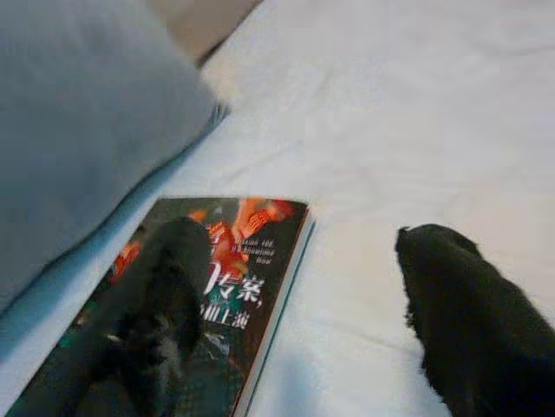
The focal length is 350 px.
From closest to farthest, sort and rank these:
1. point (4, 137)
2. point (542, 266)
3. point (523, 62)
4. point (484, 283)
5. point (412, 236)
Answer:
point (484, 283) → point (412, 236) → point (542, 266) → point (4, 137) → point (523, 62)

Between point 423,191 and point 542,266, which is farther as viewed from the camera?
point 423,191

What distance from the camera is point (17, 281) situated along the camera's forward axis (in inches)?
10.82

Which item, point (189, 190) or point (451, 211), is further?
point (189, 190)

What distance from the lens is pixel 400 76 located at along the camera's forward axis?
348mm

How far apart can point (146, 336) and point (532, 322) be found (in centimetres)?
6.9

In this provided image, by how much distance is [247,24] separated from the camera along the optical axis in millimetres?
581

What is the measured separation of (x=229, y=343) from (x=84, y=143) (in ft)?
0.64

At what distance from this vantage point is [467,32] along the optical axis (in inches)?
14.52

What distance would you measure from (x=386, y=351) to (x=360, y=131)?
190 millimetres

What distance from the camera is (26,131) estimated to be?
0.24m

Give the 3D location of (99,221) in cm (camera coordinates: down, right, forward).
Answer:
(1.4, -16.1, 31.5)

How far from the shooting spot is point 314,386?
18.1 centimetres

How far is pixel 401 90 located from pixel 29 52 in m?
0.30

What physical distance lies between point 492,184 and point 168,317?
0.23 m

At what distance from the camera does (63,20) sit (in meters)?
0.27

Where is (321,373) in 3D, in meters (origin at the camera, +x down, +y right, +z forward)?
(0.089, 0.023, 0.184)

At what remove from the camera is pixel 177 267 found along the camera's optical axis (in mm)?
77

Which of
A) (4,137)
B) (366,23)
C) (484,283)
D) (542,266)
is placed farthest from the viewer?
(366,23)

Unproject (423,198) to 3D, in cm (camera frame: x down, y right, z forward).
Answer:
(-0.5, 9.9, 24.0)

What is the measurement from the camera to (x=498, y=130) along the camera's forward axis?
0.26 meters

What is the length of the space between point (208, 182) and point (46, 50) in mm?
155

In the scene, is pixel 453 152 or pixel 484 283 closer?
pixel 484 283
